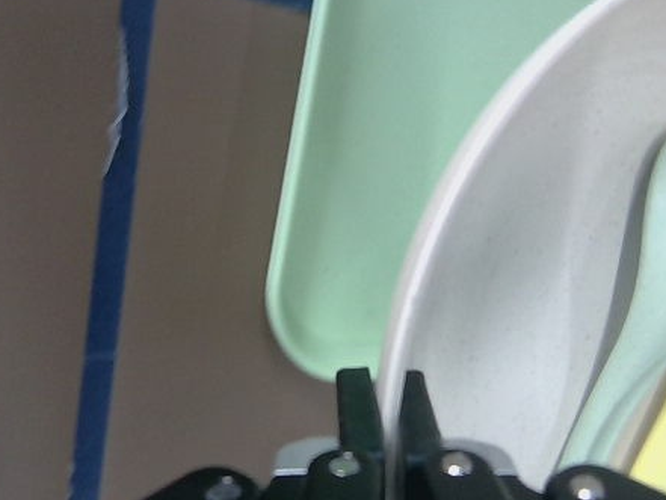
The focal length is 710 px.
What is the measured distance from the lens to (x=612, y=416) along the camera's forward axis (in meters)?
0.191

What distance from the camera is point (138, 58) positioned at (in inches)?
8.13

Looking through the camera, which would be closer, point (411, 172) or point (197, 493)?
point (197, 493)

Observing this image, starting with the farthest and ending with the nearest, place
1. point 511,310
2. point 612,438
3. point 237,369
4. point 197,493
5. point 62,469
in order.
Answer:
point 237,369
point 62,469
point 612,438
point 511,310
point 197,493

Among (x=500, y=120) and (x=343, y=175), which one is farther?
(x=343, y=175)

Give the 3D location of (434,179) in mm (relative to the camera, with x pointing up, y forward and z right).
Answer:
(27, 265, 38)

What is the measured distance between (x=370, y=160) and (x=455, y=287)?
0.334ft

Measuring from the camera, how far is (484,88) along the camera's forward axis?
0.267 meters

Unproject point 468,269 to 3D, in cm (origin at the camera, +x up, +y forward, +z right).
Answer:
(-0.4, 15.8, 3.0)

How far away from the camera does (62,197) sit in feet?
0.673

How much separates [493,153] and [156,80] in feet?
0.366

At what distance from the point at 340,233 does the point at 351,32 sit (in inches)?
2.70

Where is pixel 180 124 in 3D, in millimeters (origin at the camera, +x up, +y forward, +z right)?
(39, 217, -47)

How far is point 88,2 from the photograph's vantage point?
19.7 cm

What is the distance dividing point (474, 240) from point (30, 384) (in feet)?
0.464

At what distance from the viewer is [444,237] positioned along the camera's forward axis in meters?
0.135

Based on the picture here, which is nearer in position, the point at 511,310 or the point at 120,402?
the point at 511,310

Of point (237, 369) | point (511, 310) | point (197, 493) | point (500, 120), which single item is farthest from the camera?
point (237, 369)

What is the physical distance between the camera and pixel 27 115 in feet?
0.644

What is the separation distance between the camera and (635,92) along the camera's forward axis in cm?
16.7

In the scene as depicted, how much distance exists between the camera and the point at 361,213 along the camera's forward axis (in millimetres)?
253

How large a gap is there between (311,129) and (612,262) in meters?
0.105

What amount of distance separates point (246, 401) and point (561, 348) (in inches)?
4.50
